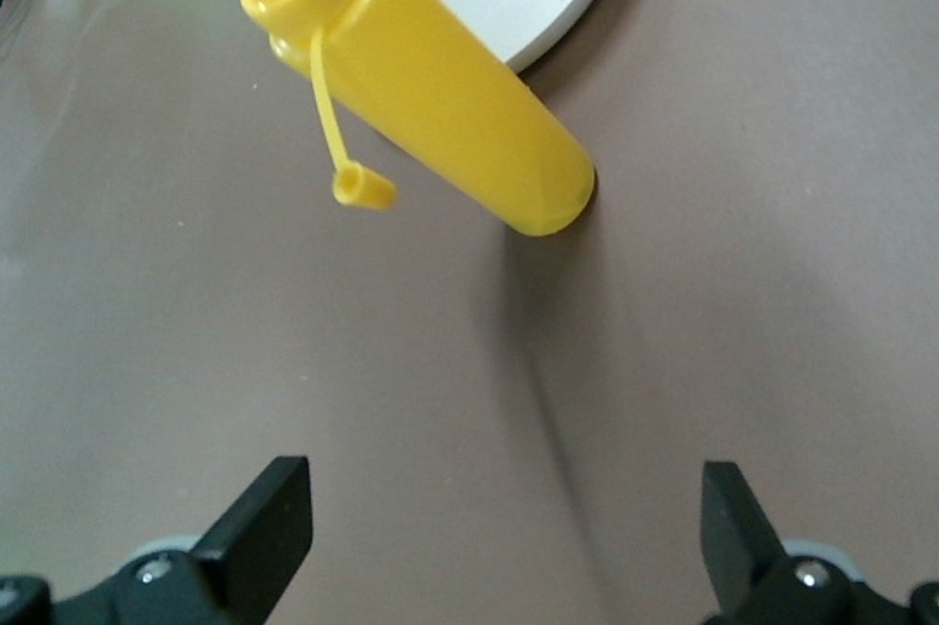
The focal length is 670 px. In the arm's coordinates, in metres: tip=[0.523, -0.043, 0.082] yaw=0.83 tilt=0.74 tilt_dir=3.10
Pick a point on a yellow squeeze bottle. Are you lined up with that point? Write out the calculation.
Yellow squeeze bottle: pixel (351, 18)
Where the gripper would land if lowered straight down: (646, 491)
Offset right in the picture ≈ -0.018 m
Offset up in the picture ≈ 0.113 m
Picture right, in the arm's axes = (cos(yaw), sin(yaw)) = (cos(0.83), sin(0.83)) = (0.675, 0.738)
Picture up, in the arm's axes = (-sin(yaw), cos(yaw)) = (-0.738, 0.675)
Move = offset right × picture right + offset up × picture up = -0.018 × (0.675, 0.738) + 0.113 × (-0.738, 0.675) = (-0.096, 0.063) m
Target = tip + move = (0.523, -0.043) + (-0.096, 0.063) = (0.427, 0.020) m
Distance to move = √((-0.096)² + 0.063²) = 0.115 m
Lined up (within 0.02 m)? 0.115 ≥ 0.02, so no
